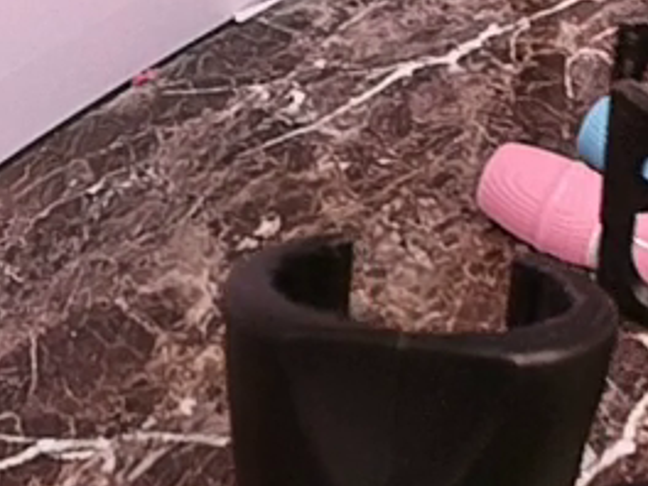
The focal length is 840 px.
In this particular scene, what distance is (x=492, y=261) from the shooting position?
39.1 cm

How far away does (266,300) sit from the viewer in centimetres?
8.6

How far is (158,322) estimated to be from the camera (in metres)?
0.388

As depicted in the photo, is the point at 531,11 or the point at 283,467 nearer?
the point at 283,467

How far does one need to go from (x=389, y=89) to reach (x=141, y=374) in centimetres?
22.8

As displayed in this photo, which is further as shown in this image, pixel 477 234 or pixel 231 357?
pixel 477 234

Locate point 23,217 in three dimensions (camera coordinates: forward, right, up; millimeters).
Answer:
(455, -169, 16)

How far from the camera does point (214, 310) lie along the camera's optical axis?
0.389 meters

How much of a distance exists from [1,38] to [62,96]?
2.54 inches

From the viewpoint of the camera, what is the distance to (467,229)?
0.407 metres

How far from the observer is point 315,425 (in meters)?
0.079

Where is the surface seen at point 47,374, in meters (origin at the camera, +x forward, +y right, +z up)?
(0.374, -0.128, -0.060)

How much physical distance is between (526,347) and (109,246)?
37.5 centimetres

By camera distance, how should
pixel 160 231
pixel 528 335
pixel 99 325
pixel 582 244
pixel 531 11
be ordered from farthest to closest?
pixel 531 11, pixel 160 231, pixel 99 325, pixel 582 244, pixel 528 335

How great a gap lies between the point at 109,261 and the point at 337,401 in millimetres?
360

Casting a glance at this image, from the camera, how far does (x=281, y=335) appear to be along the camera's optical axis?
81mm

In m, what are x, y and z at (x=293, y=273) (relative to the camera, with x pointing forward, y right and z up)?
(0.095, -0.003, -0.003)

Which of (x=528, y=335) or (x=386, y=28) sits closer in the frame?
(x=528, y=335)

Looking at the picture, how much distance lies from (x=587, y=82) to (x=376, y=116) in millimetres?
128

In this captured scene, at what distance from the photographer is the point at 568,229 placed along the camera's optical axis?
35.2cm

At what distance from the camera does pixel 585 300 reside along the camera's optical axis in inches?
3.32

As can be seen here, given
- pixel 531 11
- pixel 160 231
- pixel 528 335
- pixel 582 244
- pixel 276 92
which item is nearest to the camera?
pixel 528 335

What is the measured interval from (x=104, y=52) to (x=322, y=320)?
0.501 m
